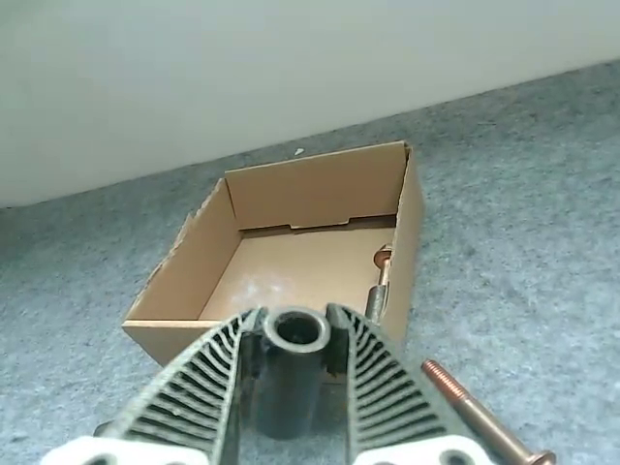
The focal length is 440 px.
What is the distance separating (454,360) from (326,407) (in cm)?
7.0

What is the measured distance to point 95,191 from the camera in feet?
1.903

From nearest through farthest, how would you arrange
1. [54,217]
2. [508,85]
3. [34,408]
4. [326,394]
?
[326,394] < [34,408] < [508,85] < [54,217]

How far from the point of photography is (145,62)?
1.499ft

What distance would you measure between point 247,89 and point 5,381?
1.105 ft

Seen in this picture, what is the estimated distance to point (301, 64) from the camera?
43.0 centimetres

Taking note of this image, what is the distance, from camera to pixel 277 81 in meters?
0.447

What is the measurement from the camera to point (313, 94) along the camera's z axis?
1.467ft

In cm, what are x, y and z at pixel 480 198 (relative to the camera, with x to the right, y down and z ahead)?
(11.1, -2.4, 30.5)

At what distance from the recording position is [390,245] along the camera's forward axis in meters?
0.271

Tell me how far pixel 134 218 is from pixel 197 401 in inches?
17.04

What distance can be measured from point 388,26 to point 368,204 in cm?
18.5

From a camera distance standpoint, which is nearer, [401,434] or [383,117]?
[401,434]

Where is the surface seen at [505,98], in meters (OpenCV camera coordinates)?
(0.164, -0.120, 0.392)

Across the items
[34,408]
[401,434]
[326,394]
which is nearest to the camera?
[401,434]

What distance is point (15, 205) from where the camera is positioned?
64.4 centimetres

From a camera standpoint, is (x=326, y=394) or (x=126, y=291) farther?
(x=126, y=291)

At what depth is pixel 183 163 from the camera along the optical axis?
0.536m

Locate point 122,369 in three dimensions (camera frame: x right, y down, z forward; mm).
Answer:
(-138, 95, 304)

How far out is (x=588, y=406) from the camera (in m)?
0.184

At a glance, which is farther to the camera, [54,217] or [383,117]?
[54,217]

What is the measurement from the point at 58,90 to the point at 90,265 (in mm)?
216

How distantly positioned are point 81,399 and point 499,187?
0.320m
